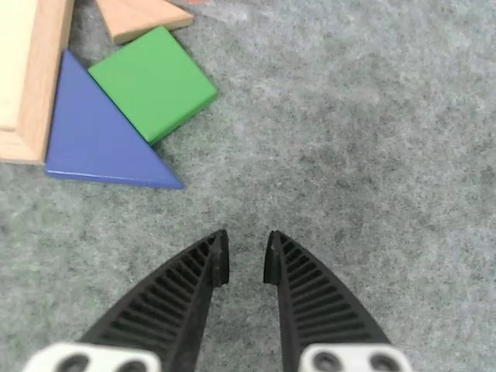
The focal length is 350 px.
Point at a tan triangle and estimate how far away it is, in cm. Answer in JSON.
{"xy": [139, 17], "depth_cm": 14.1}
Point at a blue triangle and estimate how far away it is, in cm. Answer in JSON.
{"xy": [97, 139], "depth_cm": 12.8}
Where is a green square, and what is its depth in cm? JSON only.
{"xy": [151, 80], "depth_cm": 13.7}
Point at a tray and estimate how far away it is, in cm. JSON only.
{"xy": [48, 69], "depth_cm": 13.2}
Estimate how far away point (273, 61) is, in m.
0.160
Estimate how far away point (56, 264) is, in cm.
13.0
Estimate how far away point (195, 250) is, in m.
0.117
